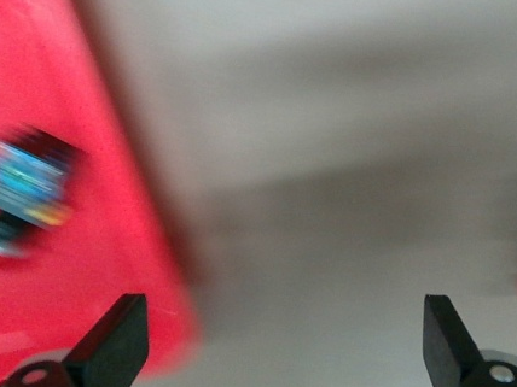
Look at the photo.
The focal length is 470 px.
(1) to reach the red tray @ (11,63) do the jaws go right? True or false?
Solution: false
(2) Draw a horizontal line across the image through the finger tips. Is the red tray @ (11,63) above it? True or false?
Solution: True.
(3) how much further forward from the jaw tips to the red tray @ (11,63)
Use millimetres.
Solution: Roughly 105 millimetres ahead of the tips.
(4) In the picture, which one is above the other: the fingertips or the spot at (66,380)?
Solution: In the picture, the fingertips are above the spot at (66,380).
